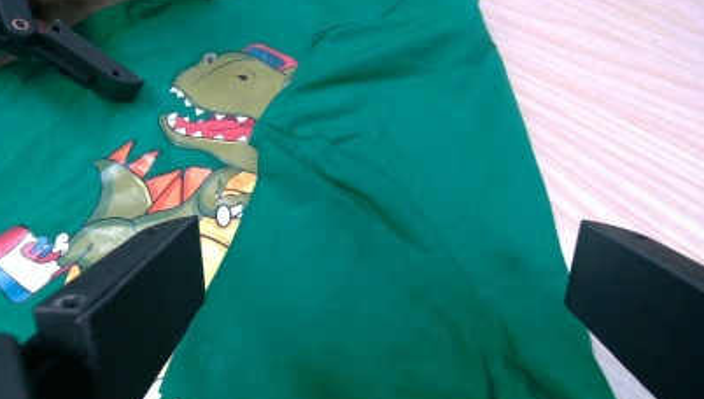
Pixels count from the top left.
Of the point at (598, 270) and the point at (489, 249), which one is farther from the camera?
The point at (489, 249).

Can you measure the point at (198, 354) to the point at (598, 270)?
Approximately 0.126 m.

How far do you reckon the point at (372, 109) is from the point at (631, 284)?
Approximately 0.140 m.

